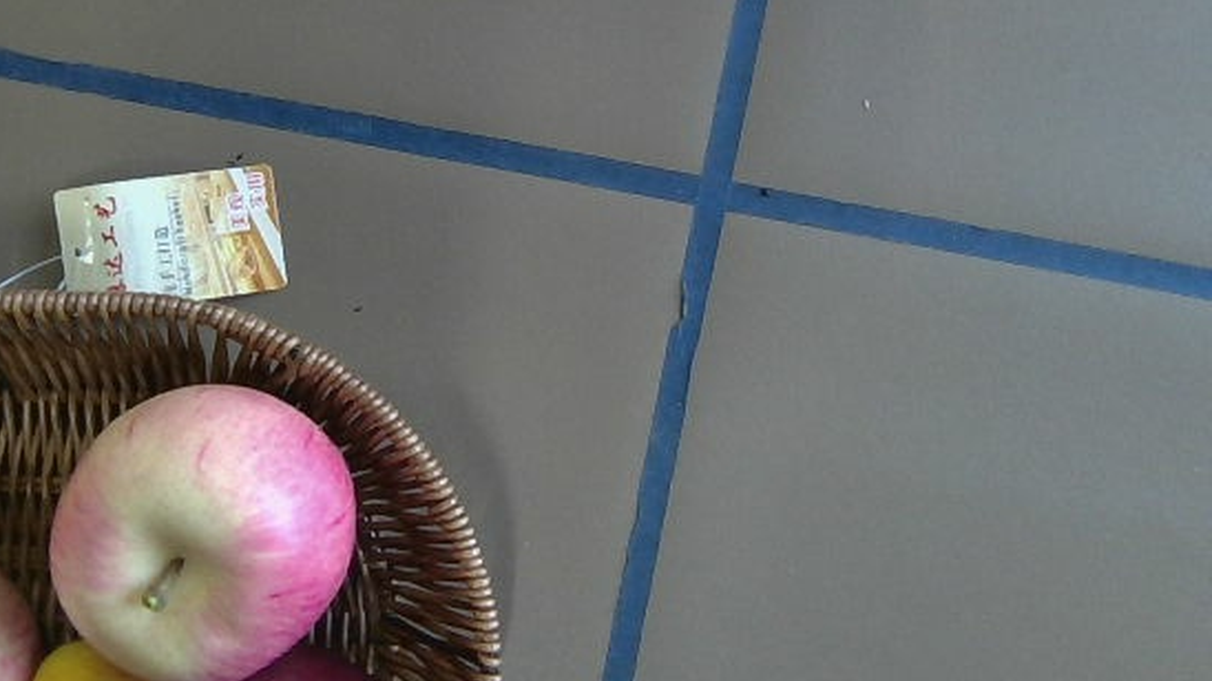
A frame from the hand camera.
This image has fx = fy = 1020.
* **the pink apple at [206, 511] z-depth:** 0.263 m
* **width across the pink apple at [206, 511]:** 0.075 m
